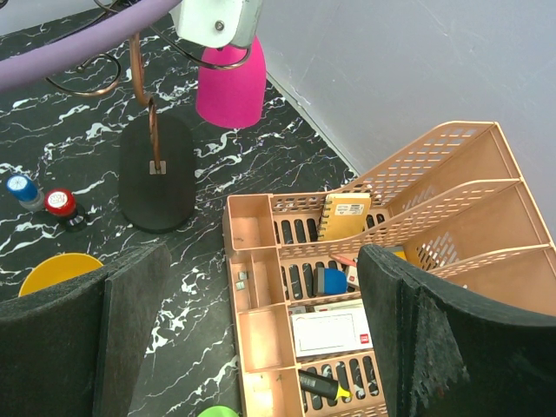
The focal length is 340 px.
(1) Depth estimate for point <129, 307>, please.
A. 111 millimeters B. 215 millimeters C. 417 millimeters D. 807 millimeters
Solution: A
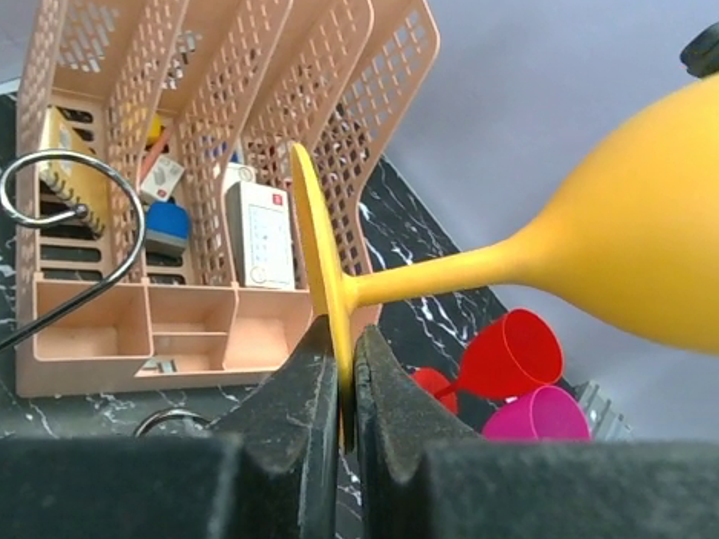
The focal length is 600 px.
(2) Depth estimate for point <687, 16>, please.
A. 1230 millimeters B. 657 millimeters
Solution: B
